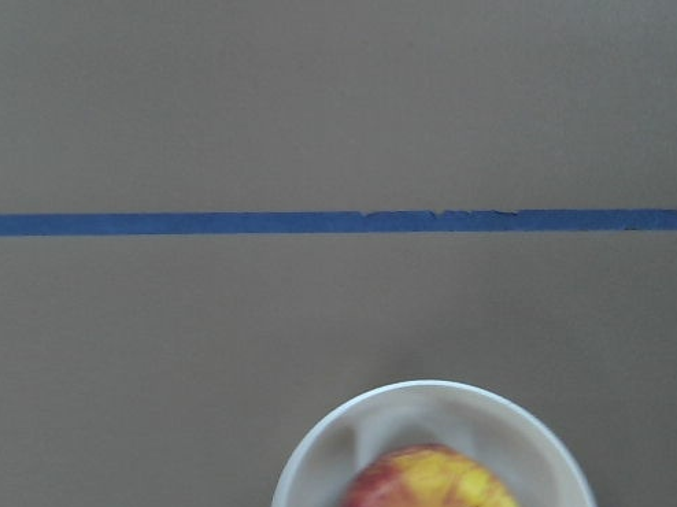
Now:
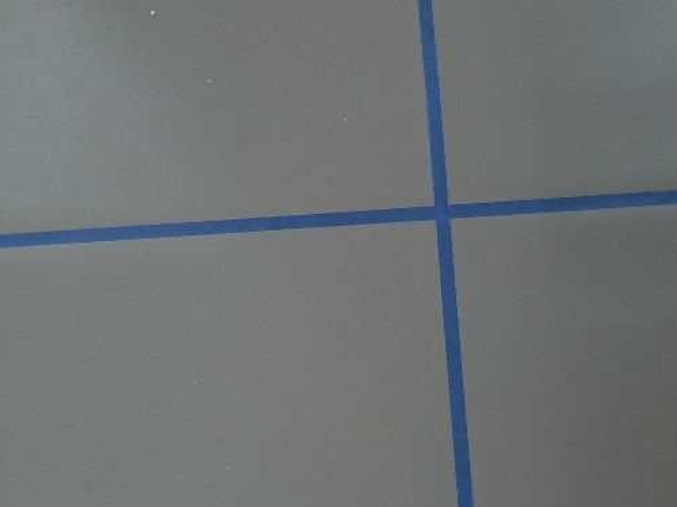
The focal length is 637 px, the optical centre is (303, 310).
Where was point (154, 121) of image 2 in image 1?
out of view
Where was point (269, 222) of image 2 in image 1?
out of view
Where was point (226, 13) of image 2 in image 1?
out of view
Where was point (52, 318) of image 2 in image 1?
out of view
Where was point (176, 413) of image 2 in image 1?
out of view
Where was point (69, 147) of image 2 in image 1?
out of view
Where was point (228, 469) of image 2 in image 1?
out of view
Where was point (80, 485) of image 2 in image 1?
out of view
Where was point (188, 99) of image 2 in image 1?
out of view
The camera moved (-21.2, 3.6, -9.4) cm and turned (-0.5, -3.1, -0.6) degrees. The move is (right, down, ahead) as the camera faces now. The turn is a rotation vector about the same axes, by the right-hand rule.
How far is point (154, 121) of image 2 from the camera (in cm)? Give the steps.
In image 1: out of view, so can't triangulate
Depth: about 46.1 cm
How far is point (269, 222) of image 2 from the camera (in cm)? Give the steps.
In image 1: out of view, so can't triangulate
Depth: about 44.6 cm
